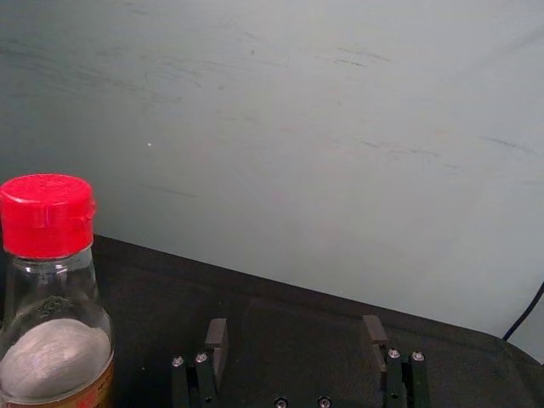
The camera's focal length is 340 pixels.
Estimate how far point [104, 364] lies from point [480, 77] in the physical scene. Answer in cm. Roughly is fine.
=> I'd say 65 centimetres.
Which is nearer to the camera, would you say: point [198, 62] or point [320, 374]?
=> Pretty sure it's point [320, 374].
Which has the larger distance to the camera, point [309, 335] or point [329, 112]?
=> Point [329, 112], I'd say.
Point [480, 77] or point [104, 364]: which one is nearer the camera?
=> Should be point [104, 364].
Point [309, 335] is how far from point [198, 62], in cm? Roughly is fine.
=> Estimated: 50 centimetres.
